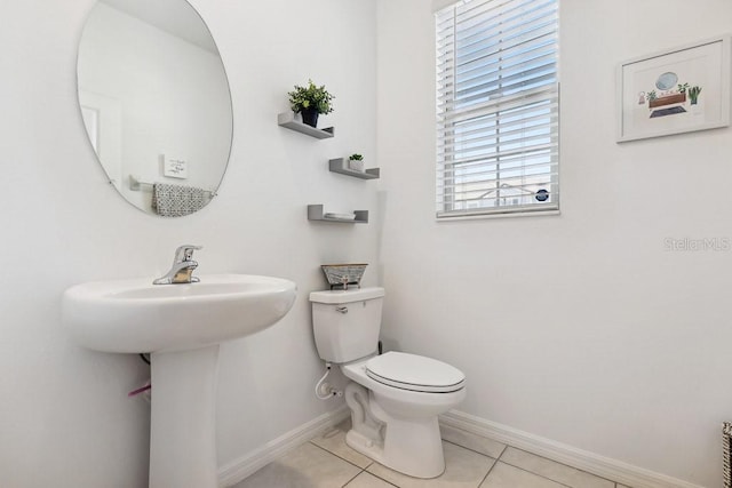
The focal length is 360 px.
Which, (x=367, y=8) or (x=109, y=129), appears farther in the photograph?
(x=367, y=8)

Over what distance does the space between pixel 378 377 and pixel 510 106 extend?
4.69 ft

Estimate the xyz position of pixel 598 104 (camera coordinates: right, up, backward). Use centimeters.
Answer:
(98, 59, -152)

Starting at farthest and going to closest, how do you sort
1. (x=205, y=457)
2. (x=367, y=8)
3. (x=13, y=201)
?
(x=367, y=8), (x=205, y=457), (x=13, y=201)

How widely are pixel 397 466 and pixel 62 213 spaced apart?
155 centimetres

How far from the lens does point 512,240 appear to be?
5.72 ft

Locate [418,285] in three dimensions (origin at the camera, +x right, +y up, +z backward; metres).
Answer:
(0.30, -0.24, -2.07)

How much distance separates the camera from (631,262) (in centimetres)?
146

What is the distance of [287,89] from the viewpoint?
1.70 meters

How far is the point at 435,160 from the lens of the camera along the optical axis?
2.01m

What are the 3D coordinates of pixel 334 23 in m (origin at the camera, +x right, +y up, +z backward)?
(-0.17, 1.20, -1.96)

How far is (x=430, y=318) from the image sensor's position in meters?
2.02

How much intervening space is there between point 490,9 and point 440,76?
38 cm

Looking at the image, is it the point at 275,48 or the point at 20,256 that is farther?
the point at 275,48

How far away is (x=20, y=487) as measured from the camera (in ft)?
3.24

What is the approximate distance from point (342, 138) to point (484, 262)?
1.01 m

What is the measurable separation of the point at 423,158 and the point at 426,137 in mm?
116

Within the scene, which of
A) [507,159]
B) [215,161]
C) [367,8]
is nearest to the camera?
[215,161]

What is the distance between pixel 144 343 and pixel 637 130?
1838 millimetres

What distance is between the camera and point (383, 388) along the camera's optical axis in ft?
4.89

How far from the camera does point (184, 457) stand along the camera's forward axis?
111cm

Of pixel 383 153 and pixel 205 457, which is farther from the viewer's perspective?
pixel 383 153

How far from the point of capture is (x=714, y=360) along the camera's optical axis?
4.29 ft
